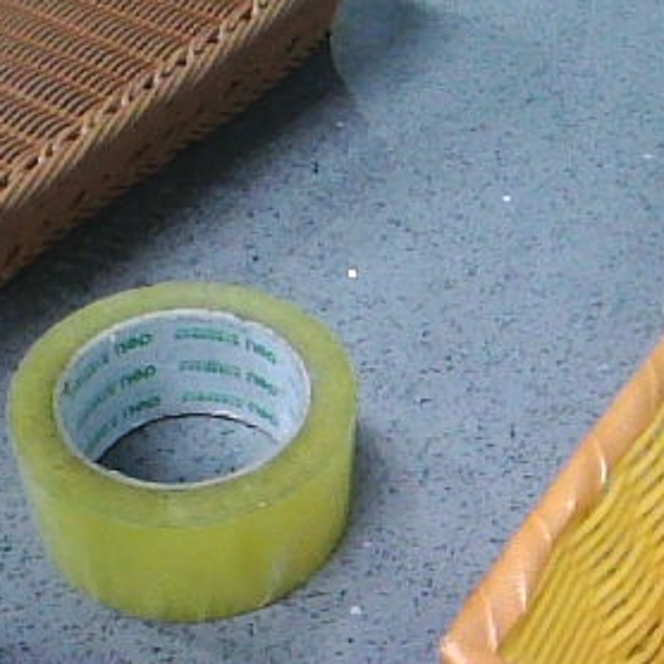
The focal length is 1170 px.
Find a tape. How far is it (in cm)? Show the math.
Pixel: (201, 550)
Edge pixels: (15, 451), (352, 451)
Apparent span = 352 - 15 = 337 px
Actual span ≈ 10.3 cm
Depth = focal length × actual span / apparent span = 1170 × 10.3 / 337 = 35.8 cm
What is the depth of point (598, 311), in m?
0.464
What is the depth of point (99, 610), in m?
0.377
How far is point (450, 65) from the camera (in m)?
0.588
